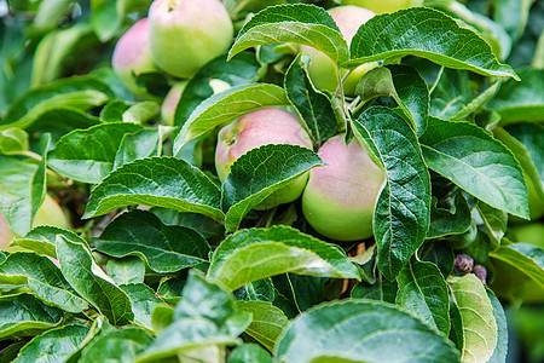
longest side of the green leaf near <424, 42> (meters):
0.09
the apple near <342, 191> size along longest axis (meters):
0.06
d(the apple near <342, 191>, the green leaf near <424, 42>) (meters):
0.10
